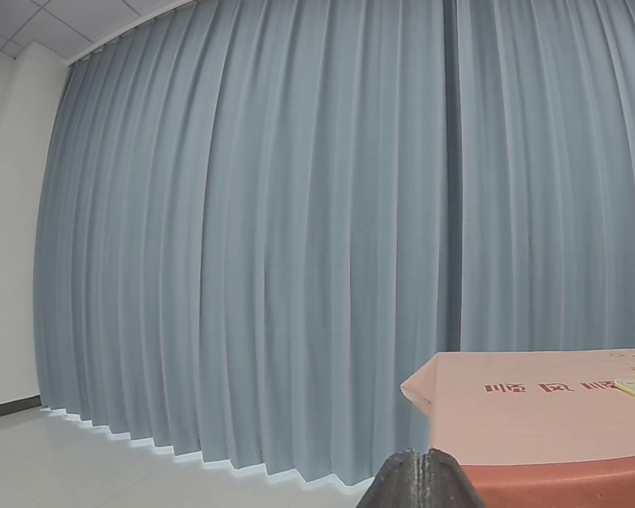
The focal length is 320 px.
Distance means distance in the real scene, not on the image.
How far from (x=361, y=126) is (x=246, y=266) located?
0.839 m

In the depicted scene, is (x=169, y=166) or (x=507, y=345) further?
(x=169, y=166)

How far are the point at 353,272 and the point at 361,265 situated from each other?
4.4 cm

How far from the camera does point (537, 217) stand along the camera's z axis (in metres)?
1.149

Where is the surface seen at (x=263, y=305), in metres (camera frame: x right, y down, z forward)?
(-0.254, 0.234, 1.505)

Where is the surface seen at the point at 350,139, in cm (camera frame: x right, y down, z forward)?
(13.3, -51.8, 143.3)

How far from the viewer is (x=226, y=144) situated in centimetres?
170.1

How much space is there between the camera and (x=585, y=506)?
0.153m

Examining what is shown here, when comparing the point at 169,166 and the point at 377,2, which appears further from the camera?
the point at 169,166

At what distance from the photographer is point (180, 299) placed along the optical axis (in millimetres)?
1688

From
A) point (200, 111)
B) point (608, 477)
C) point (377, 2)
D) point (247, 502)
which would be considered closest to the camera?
point (608, 477)

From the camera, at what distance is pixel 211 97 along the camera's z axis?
5.865 ft

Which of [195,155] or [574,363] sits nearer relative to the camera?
[574,363]

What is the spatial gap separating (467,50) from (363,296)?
1.257 meters

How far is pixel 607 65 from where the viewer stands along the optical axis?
1059 millimetres

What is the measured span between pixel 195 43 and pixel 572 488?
2.550 metres

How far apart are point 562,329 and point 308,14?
6.848 ft

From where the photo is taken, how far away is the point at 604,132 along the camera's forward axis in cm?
104.3

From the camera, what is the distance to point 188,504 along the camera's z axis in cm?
119.1

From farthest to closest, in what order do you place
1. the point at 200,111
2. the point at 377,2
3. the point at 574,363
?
the point at 200,111 > the point at 377,2 > the point at 574,363

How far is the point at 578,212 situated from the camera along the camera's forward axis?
107.2cm

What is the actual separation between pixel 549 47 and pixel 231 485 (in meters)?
2.653

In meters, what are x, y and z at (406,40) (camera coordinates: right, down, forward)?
(0.378, -1.070, 1.416)
